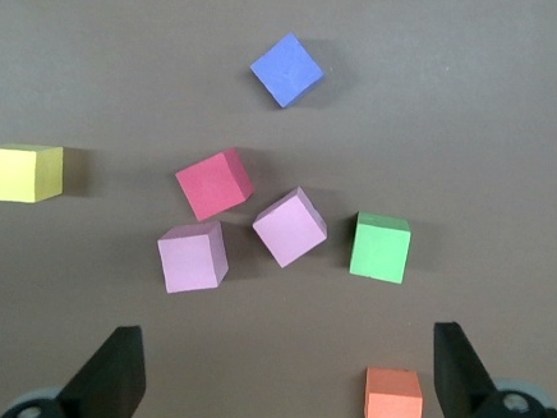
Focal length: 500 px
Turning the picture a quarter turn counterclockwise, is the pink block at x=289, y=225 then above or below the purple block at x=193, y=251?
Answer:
above
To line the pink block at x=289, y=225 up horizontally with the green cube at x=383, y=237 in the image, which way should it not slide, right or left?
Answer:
left
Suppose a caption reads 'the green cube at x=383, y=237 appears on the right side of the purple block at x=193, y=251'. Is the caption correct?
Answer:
yes
